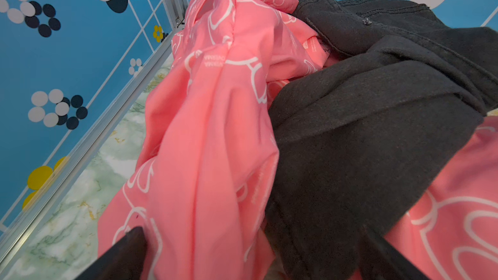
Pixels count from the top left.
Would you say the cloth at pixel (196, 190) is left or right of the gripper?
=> Easy: left.
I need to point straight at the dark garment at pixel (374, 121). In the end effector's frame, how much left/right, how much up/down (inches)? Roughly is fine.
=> The in-plane displacement from the gripper axis to the dark garment at pixel (374, 121) amounts to 3 inches to the right and 1 inch up.
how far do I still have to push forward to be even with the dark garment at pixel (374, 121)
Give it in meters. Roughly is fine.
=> About 0.05 meters.
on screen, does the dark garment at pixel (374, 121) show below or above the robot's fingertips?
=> In the picture, the dark garment at pixel (374, 121) is above the robot's fingertips.
